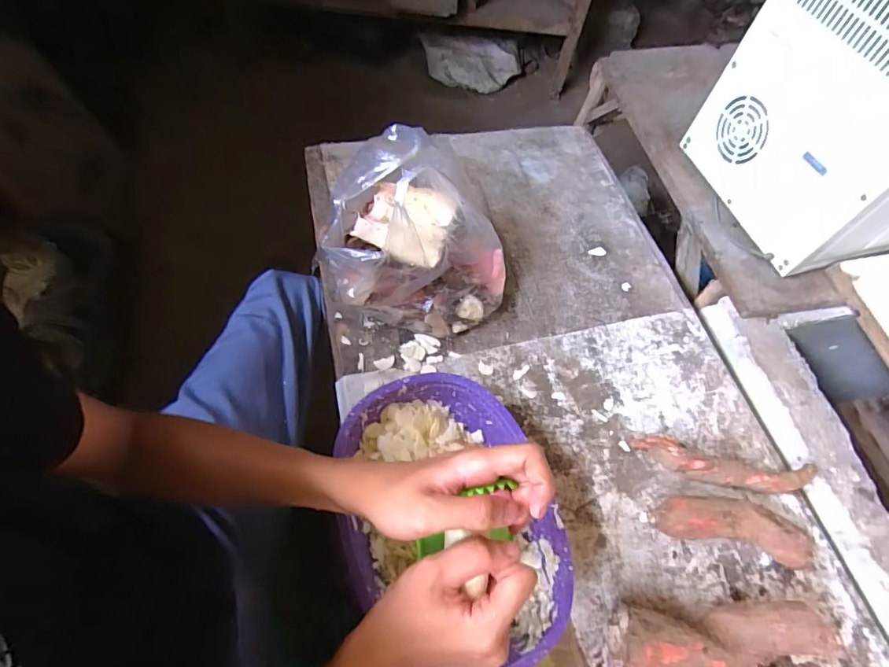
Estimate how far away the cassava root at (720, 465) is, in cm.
59.9
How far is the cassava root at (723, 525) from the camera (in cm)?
56.1
